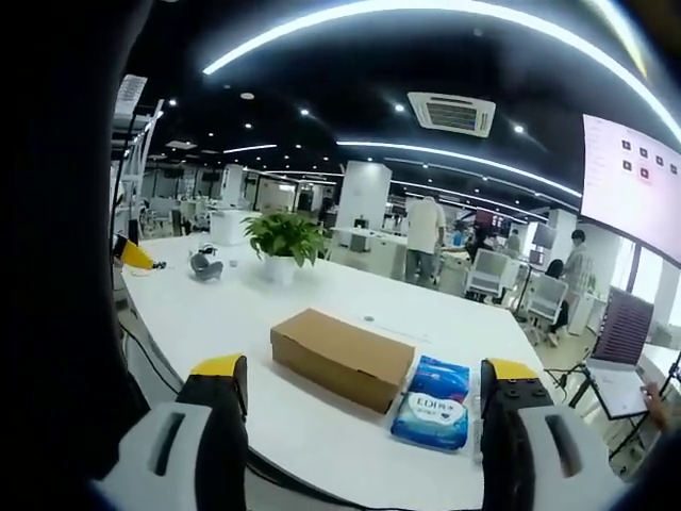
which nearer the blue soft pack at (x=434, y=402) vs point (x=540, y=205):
blue soft pack at (x=434, y=402)
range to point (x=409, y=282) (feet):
10.4
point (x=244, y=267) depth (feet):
3.5
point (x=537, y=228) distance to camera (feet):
8.7
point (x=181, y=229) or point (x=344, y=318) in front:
point (x=344, y=318)
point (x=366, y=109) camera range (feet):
9.0
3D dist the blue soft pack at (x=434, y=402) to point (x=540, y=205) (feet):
23.5
